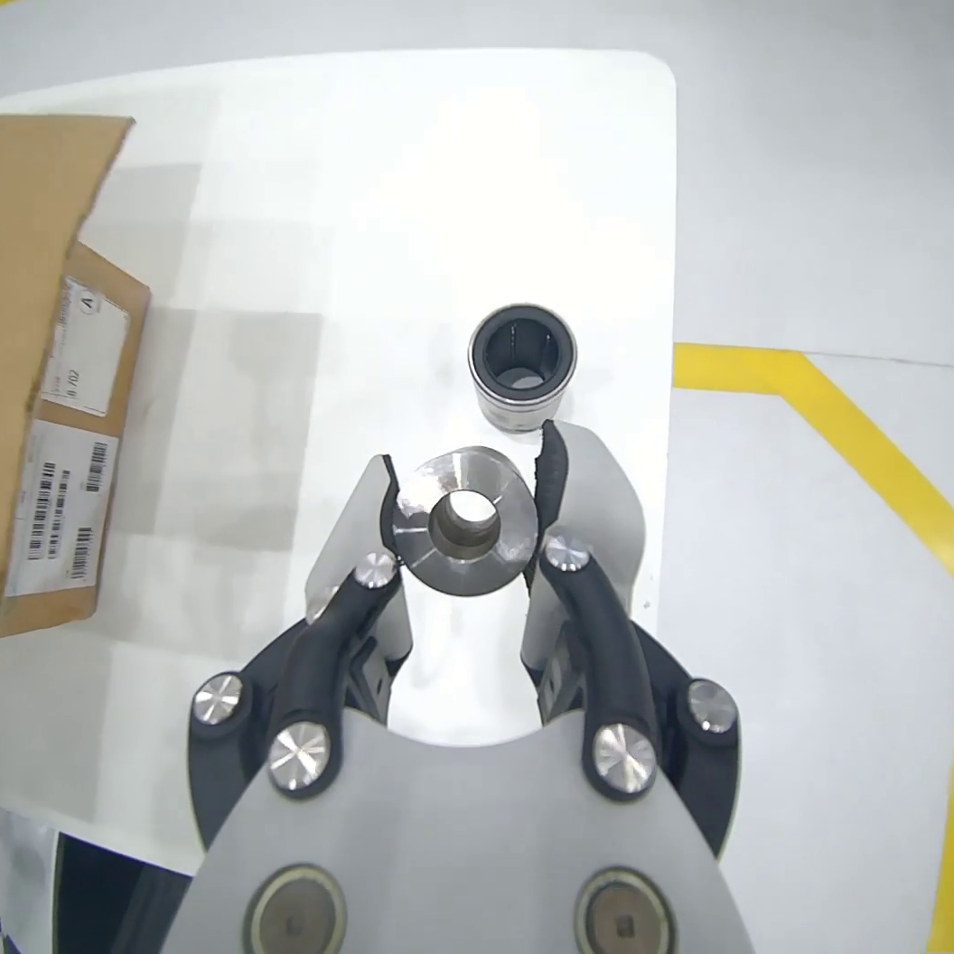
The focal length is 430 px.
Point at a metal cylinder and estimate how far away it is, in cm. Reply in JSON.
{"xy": [521, 352], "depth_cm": 24.8}
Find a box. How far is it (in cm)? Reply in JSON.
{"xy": [28, 326], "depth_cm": 13.0}
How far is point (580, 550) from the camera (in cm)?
8.2
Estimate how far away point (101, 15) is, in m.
1.29
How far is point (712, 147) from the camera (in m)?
0.96
